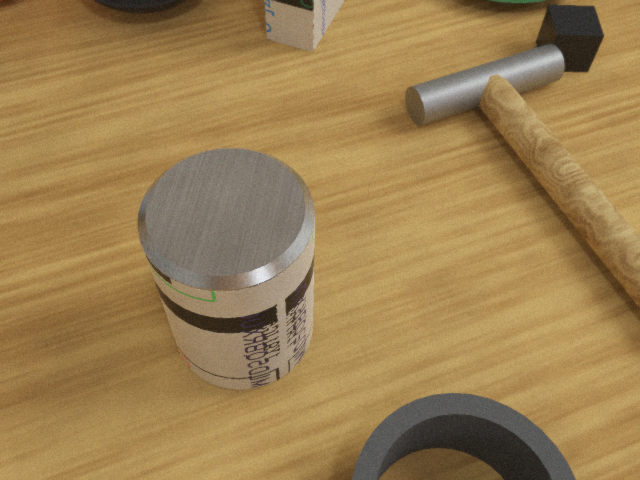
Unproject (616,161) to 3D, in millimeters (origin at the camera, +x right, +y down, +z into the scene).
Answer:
(195, -52, 446)

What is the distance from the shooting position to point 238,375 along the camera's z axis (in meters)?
0.332

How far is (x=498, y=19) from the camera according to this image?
1.727ft

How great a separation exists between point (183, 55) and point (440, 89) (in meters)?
0.190

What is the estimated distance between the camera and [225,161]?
0.971ft

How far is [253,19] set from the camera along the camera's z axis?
521 mm

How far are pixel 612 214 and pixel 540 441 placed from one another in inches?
6.25

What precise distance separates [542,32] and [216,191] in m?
0.323

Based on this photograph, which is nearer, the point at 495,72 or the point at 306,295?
the point at 306,295

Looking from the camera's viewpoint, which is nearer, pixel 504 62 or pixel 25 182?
pixel 25 182

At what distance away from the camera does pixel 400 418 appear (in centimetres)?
29.6

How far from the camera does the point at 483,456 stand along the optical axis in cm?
32.9

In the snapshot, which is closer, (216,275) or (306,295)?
(216,275)

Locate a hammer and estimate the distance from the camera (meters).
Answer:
(536, 147), 0.421 meters

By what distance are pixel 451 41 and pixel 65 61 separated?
0.284m

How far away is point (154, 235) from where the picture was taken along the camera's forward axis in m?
0.273

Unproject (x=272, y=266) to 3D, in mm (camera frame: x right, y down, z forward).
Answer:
(-19, 10, 268)

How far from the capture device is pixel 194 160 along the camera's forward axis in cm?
29.6
